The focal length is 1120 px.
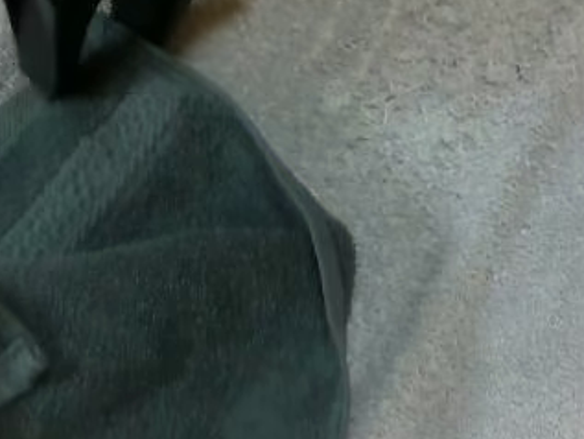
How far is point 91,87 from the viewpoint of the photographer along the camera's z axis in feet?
1.195

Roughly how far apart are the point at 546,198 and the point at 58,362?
0.507ft

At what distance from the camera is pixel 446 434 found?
31.5 cm

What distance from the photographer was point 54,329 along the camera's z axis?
1.063 ft

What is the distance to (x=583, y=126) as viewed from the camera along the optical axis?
35.8cm

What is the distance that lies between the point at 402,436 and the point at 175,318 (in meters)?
0.074

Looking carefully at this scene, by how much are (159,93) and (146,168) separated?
1.07 inches

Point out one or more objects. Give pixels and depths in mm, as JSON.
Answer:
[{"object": "towel", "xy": [135, 356], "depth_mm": 322}]

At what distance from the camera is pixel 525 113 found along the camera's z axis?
36.2 centimetres

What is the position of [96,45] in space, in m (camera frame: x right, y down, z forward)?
(-0.061, -0.055, 0.370)

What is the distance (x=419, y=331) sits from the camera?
33.0 cm

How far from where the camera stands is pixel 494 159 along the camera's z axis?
0.355m

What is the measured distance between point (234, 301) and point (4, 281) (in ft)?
0.216

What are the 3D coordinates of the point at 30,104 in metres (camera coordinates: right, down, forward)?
(-0.081, -0.035, 0.364)

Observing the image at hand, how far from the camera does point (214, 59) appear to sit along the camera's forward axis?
0.377 meters
